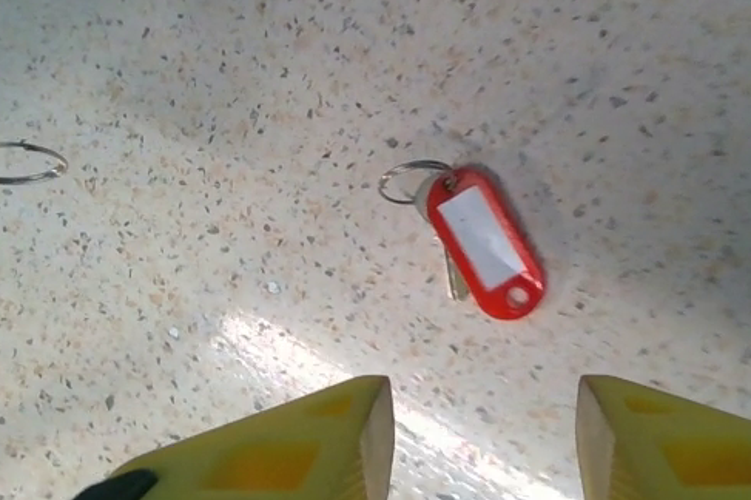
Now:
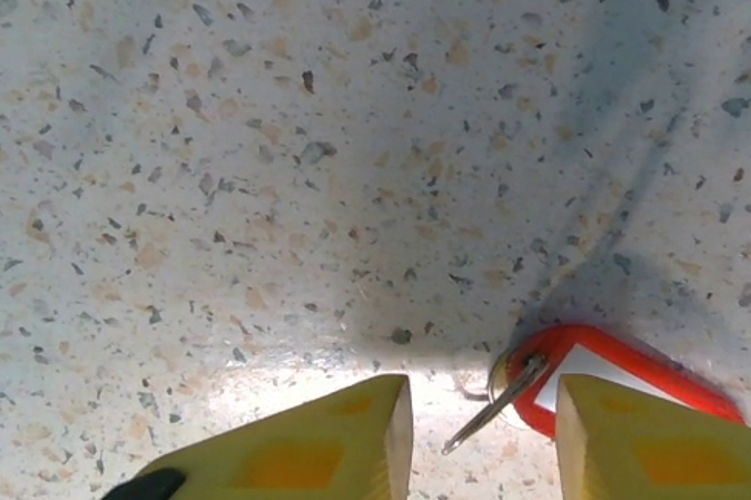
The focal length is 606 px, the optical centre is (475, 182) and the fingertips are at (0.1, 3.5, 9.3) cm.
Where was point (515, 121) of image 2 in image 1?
[504, 58]
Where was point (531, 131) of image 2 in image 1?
[509, 66]
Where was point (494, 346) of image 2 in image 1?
[434, 169]
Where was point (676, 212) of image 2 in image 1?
[562, 143]
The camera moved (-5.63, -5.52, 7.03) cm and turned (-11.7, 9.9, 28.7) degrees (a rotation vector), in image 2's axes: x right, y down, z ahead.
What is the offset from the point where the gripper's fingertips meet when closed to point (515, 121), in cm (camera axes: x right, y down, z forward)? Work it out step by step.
In image 1: (504, 58)
Lens distortion: small
Corrected for the turn = (504, 58) rotated by (11.7, -9.9, -28.7) degrees = (300, -48)
Disparity in x = 300 - 515 = -215 px
Pixels from centre = 300 - 475 = -175 px
Depth = (focal length × move right - pixels from centre × move ahead) / disparity = (606 × (-5.63) - (-175) × 7.03) / (-215) = (-3411.78 - (-1230.25)) / (-215) = -2181.53 / (-215) = 10.1 cm
Right of the camera = (x - centre x) × depth / focal length = (515 - 475) × 10.1 / 606 = 0.7 cm
Down from the camera = (y - centre y) × depth / focal length = (121 - 182) × 10.1 / 606 = -1.0 cm
Offset = (right, down, depth) - fingertips = (0.7, -1.0, 10.1) - (0.1, 3.5, 9.3) = (0.6, -4.5, 0.8) cm
Would closing now pinch that exact spot? no
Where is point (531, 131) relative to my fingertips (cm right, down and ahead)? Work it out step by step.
In image 1: (509, 66)
Lens distortion: small
Corrected for the turn = (509, 66) rotated by (11.7, -9.9, -28.7) degrees = (310, -42)
Disparity in x = 310 - 531 = -221 px
Pixels from centre = 310 - 475 = -165 px
Depth = (focal length × move right - pixels from centre × move ahead) / disparity = (606 × (-5.63) - (-165) × 7.03) / (-221) = (-3411.78 - (-1159.95)) / (-221) = -2251.83 / (-221) = 10.2 cm
Right of the camera = (x - centre x) × depth / focal length = (531 - 475) × 10.2 / 606 = 0.9 cm
Down from the camera = (y - centre y) × depth / focal length = (131 - 182) × 10.2 / 606 = -0.9 cm
Offset = (right, down, depth) - fingertips = (0.9, -0.9, 10.2) - (0.1, 3.5, 9.3) = (0.8, -4.4, 0.9) cm
Would closing now pinch that exact spot? no
